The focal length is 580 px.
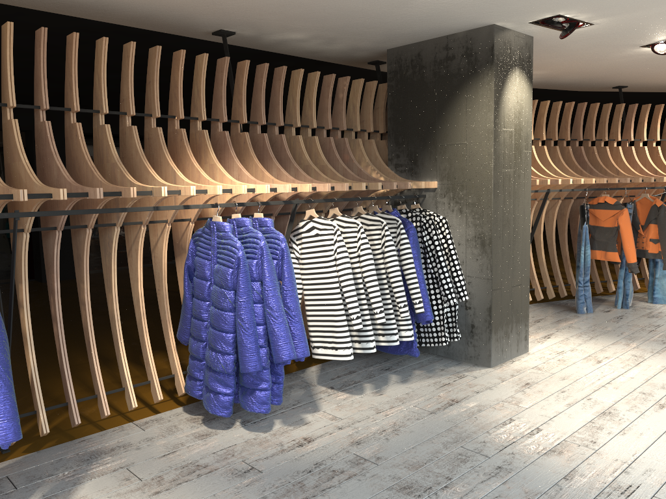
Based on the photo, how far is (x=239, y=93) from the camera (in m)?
4.51

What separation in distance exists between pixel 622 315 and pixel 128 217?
544 cm

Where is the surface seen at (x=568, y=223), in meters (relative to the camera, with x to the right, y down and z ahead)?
(7.31, -0.51, 17.87)

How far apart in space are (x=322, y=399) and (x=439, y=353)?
4.75 feet

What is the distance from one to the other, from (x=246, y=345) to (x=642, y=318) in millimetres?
4912

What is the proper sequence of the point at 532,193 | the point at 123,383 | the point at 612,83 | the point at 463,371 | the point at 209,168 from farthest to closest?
the point at 612,83 → the point at 532,193 → the point at 463,371 → the point at 209,168 → the point at 123,383

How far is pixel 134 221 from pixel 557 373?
136 inches

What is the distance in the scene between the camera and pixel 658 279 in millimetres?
7097

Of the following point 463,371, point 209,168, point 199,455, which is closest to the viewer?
point 199,455

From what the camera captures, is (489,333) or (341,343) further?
(489,333)

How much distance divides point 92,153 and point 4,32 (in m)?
7.51

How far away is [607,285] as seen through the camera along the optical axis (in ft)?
24.7

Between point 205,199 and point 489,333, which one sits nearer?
point 205,199

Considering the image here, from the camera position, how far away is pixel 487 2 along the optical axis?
157 inches

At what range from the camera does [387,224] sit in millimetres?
4540

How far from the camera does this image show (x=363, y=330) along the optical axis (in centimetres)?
420

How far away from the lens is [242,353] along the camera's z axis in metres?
3.52

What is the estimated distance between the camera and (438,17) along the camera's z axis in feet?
14.1

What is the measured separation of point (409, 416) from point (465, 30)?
307 cm

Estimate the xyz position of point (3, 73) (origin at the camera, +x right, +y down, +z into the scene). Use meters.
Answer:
(-1.95, -0.98, 3.42)

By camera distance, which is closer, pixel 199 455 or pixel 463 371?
pixel 199 455

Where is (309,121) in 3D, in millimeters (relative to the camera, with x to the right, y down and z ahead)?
(-207, -1030, 5040)

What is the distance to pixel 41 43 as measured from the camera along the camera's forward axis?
344 cm
